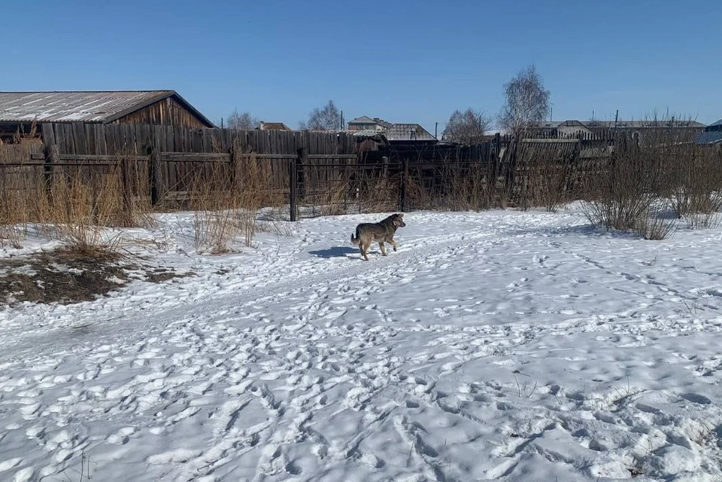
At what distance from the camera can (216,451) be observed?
372cm

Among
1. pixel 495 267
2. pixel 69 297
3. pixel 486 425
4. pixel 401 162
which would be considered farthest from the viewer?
pixel 401 162

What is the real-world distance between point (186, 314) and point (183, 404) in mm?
2785

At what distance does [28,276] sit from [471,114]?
6045cm

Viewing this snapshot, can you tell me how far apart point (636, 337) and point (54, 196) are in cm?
928

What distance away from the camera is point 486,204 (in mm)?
17781

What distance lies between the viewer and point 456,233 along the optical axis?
13359 millimetres

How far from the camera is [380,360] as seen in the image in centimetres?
527

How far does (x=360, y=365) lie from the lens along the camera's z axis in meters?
5.17

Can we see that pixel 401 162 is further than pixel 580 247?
Yes

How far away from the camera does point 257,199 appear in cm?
1310

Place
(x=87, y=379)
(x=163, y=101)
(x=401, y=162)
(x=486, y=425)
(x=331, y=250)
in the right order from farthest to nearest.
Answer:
(x=163, y=101), (x=401, y=162), (x=331, y=250), (x=87, y=379), (x=486, y=425)

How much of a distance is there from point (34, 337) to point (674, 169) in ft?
45.3

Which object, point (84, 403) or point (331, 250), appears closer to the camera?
point (84, 403)

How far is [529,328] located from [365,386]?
2217 millimetres

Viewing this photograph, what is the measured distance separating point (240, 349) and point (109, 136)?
12353 millimetres

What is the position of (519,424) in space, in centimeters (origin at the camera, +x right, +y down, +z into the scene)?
(111, 128, 382)

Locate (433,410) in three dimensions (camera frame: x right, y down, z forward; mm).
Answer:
(550, 1286, 4141)

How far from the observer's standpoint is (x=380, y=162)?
65.1ft

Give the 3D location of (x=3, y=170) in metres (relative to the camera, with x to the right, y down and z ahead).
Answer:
(-6.66, -1.31, 10.16)

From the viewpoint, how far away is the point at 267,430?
400 cm

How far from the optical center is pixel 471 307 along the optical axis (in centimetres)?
690
